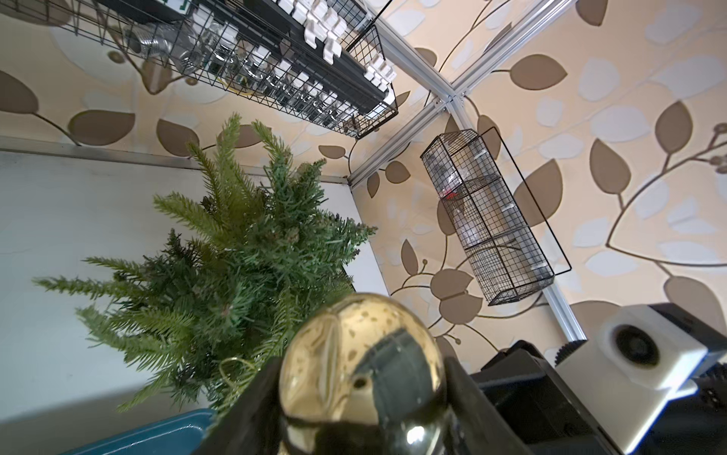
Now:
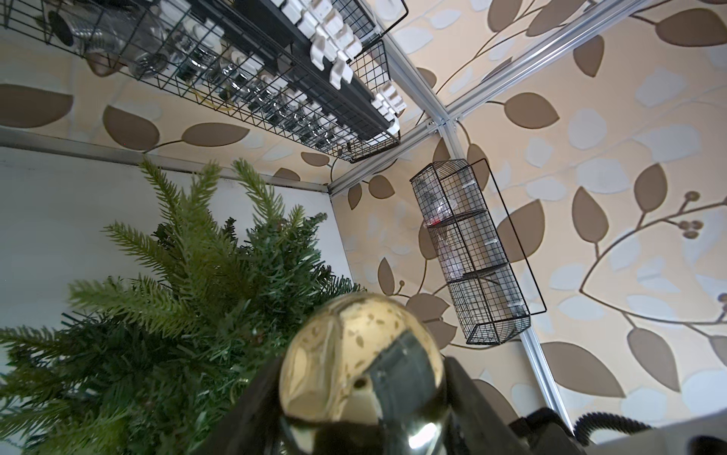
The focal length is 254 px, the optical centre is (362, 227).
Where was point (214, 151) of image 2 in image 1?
[242, 152]
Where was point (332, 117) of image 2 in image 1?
[332, 93]
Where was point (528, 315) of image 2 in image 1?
[552, 276]
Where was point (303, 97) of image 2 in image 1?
[305, 77]
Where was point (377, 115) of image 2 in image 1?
[370, 85]
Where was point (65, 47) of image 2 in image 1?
[134, 57]
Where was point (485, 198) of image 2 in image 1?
[498, 166]
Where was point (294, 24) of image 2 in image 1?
[289, 14]
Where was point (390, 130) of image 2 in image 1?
[386, 100]
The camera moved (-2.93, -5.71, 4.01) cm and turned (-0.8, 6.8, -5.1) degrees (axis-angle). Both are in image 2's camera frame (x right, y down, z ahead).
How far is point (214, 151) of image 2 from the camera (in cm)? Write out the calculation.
Same point in image 1: (242, 152)
Lens distortion: small
Corrected for the turn = (242, 152) rotated by (0.8, -6.8, 5.1) degrees = (210, 131)
Parallax in y = 131 - 151 = -20 px
Pixels from centre = 131 - 227 = -96 px
Depth = (focal length · move down - pixels from centre · move ahead) / parallax = (254 · (-5.71) - (-96) · 4.01) / (-20) = (-1450.34 - (-384.96)) / (-20) = -1065.38 / (-20) = 53.3 cm
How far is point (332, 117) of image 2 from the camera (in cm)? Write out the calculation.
Same point in image 1: (332, 93)
Lens distortion: small, but non-square pixels can throw off triangulation
Estimated depth ≈ 27.8 cm
